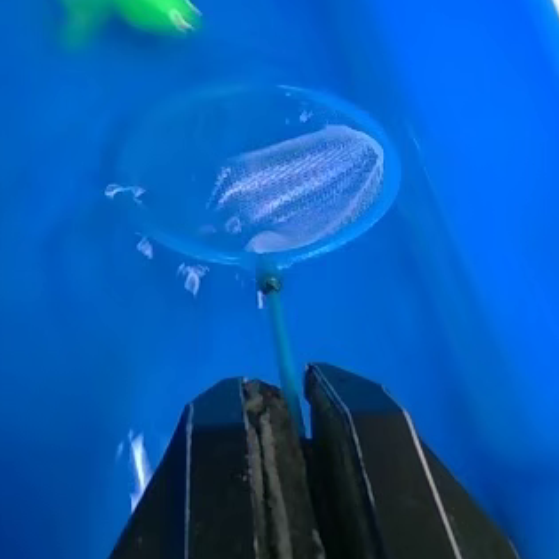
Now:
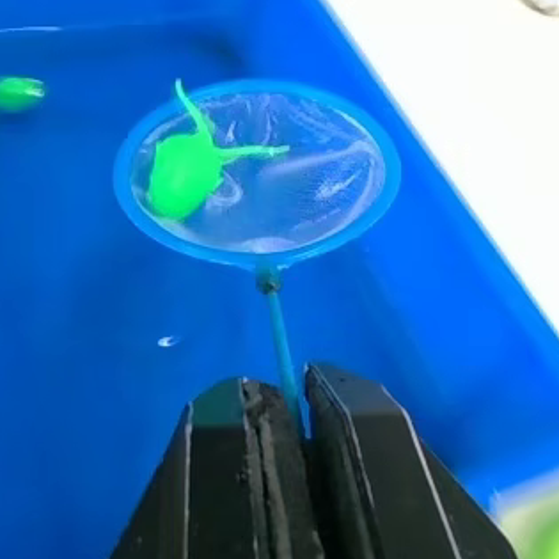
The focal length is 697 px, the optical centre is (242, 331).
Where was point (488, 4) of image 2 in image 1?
out of view
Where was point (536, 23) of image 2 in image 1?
out of view
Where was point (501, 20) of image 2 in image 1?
out of view
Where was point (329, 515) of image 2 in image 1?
on the gripper
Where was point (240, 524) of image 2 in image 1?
on the gripper
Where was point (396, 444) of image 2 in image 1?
on the gripper
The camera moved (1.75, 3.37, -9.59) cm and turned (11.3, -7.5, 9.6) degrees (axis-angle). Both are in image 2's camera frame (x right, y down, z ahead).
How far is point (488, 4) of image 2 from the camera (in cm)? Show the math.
Same point in image 1: out of view, so can't triangulate
Depth: about 47.4 cm
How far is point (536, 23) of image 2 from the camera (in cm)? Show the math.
Same point in image 1: out of view, so can't triangulate
Depth: about 47.2 cm
